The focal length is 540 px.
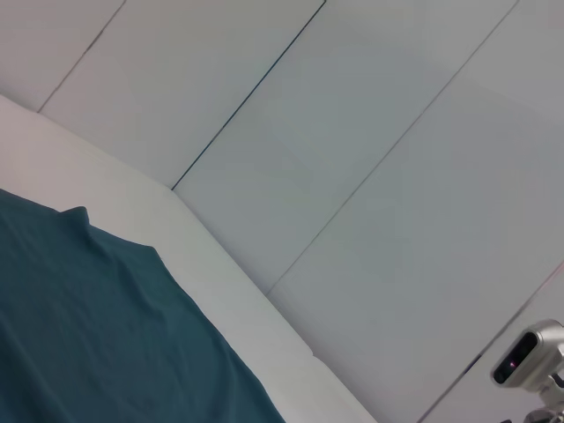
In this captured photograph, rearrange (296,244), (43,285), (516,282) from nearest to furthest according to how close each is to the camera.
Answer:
(43,285), (516,282), (296,244)

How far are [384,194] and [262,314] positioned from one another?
1.146 feet

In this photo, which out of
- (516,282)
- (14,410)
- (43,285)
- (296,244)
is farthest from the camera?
(296,244)

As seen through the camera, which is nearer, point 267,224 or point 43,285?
point 43,285

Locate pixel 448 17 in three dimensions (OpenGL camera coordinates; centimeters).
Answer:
(35.6, 41.1, -112.0)

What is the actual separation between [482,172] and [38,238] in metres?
0.772

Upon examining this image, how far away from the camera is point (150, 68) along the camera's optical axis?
1.118 metres

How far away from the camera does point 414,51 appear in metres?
1.136

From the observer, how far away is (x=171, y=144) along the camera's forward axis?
4.104 ft

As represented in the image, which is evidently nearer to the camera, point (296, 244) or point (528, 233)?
point (528, 233)

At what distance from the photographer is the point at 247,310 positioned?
0.905 m

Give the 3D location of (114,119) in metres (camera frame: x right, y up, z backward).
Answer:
(-0.337, 0.201, -1.126)

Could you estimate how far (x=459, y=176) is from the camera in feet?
3.342

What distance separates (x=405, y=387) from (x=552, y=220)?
37.9 cm

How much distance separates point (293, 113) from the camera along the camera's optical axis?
1.238m

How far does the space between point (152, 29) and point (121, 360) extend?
78.8cm

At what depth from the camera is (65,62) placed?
1009 mm

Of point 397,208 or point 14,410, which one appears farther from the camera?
point 397,208

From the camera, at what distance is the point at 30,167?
73.2 cm

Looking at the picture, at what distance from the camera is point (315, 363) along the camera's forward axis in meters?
0.942

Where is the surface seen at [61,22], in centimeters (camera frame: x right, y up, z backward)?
(-38.3, 34.5, -96.8)

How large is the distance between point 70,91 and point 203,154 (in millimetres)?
363

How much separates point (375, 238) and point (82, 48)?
0.665 meters
